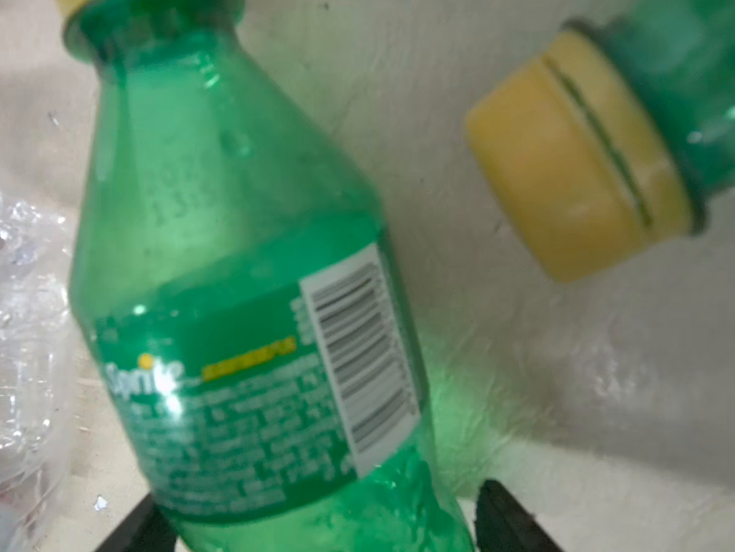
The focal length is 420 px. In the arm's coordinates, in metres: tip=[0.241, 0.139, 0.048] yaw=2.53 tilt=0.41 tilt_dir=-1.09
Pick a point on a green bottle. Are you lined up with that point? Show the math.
Green bottle: pixel (576, 152)
Spot straight below the gripper: (362, 425)
Gap right in the picture ~ 0.038 m
Gap up in the picture ~ 0.074 m
Picture right, in the arm's axes = (cos(yaw), sin(yaw)) = (cos(2.53), sin(2.53)) = (-0.819, 0.574)
Picture up, in the arm's axes = (-sin(yaw), cos(yaw)) = (-0.574, -0.819)
Move = gap right * picture right + gap up * picture up = 0.038 * (-0.819, 0.574) + 0.074 * (-0.574, -0.819) = (-0.074, -0.039) m
Target = tip + move = (0.241, 0.139) + (-0.074, -0.039) = (0.167, 0.100) m
Length of the move = sqrt((-0.074)**2 + (-0.039)**2) = 0.084 m
Lined up (within 0.02 m)? 0.084 >= 0.02, so no
